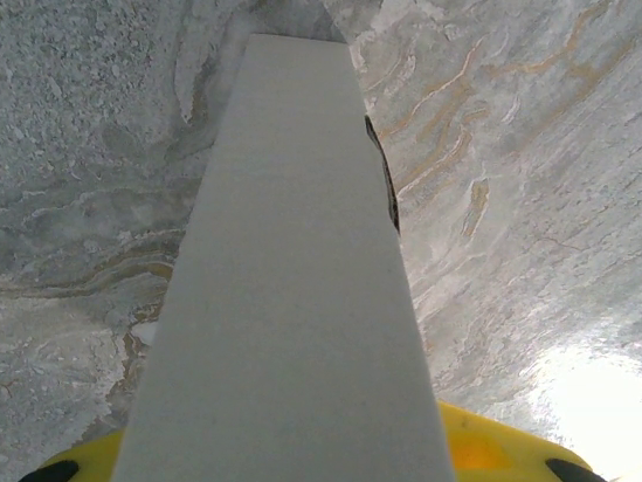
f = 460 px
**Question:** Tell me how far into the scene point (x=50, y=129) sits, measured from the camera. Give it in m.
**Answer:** The camera is 0.14 m from point (x=50, y=129).

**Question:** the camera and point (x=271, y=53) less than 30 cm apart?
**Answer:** Yes.

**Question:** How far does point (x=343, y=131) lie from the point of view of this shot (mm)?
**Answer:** Roughly 94 mm from the viewpoint.

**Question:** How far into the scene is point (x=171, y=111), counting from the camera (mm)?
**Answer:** About 140 mm from the camera.

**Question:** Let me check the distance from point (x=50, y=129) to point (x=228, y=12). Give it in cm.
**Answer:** Around 7 cm, point to point.

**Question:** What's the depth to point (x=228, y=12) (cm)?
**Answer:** Close to 12 cm.

